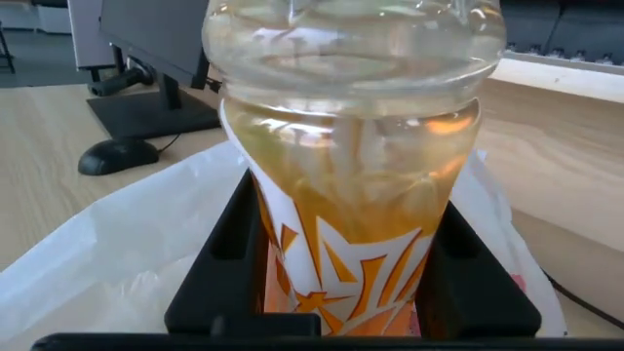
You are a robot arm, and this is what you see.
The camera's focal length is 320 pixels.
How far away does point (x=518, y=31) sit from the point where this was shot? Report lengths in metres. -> 1.516
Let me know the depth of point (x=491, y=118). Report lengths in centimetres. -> 34.8
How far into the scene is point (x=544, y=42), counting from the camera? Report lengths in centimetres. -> 146.7
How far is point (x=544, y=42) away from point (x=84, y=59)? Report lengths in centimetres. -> 187.3
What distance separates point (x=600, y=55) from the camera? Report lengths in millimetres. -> 1356
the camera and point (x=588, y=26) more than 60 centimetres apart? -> Yes
